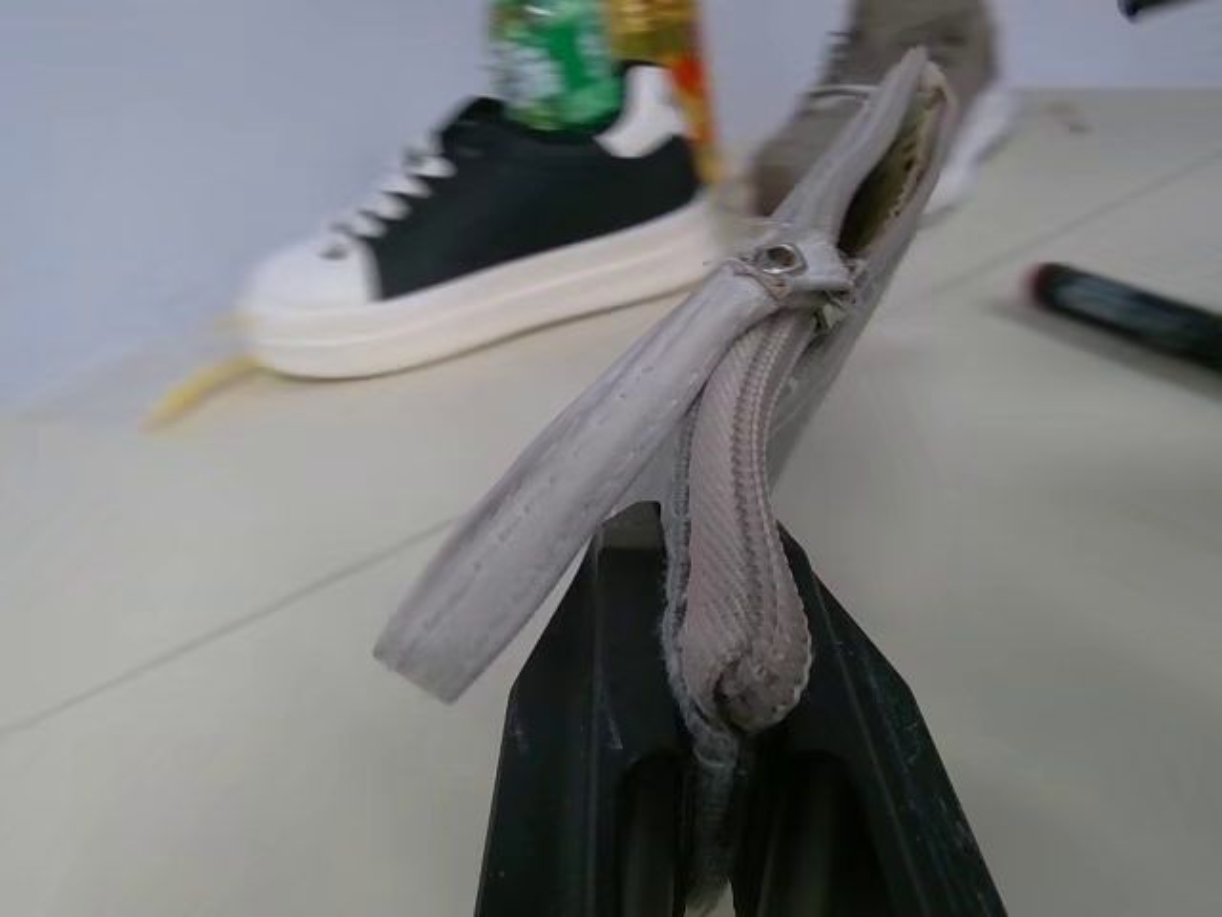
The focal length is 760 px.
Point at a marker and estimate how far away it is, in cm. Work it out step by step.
Location: (1129, 316)
Edges: (1121, 337), (1137, 288)
Apparent size = √((1137 − 1121)² + (337 − 288)²) = 52 px
Real size ≈ 1.8 cm
Distance from the camera = focal length × real size ÷ apparent size = 760 × 1.8 ÷ 52 = 26.3 cm
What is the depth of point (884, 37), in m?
0.436
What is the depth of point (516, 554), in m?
0.071
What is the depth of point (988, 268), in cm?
34.2
